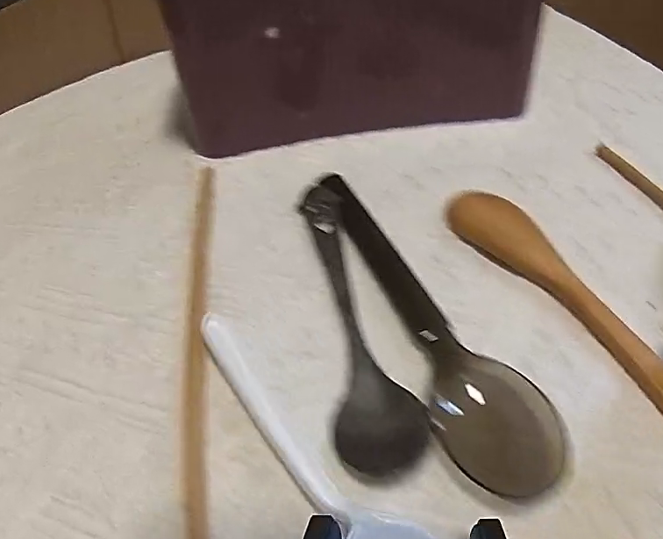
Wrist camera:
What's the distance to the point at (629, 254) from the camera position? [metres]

Somewhere near 0.191 metres.

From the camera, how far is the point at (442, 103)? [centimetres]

Approximately 26.4 centimetres.

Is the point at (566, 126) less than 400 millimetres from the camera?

Yes.

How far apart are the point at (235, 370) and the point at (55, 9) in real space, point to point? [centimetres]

~39.0 centimetres

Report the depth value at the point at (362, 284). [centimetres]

Approximately 18.9 centimetres.

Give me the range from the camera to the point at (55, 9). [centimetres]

The point at (55, 9) sits about 37.5 centimetres away.

